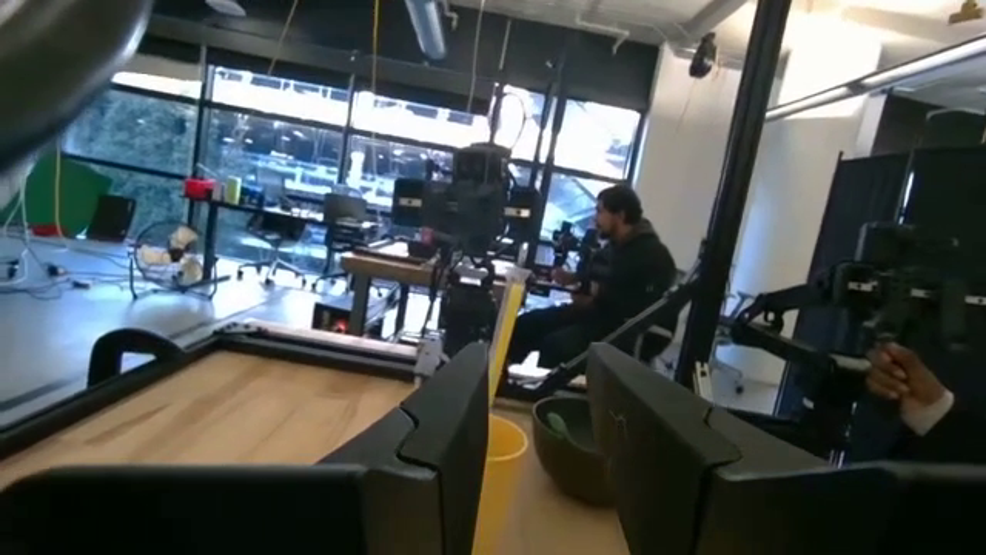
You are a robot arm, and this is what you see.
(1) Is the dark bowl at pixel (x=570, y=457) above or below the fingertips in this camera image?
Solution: In the camera image, the dark bowl at pixel (x=570, y=457) is below the fingertips.
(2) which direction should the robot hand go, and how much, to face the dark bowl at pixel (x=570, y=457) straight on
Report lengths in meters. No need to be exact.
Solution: Approximately 0.06 meters right and 0.27 meters down.
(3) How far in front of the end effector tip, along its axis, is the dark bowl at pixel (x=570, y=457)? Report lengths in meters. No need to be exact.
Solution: That'd be 0.30 meters.
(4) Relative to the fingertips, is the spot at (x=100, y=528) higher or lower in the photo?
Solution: In the photo, the spot at (x=100, y=528) appears lower than the fingertips.
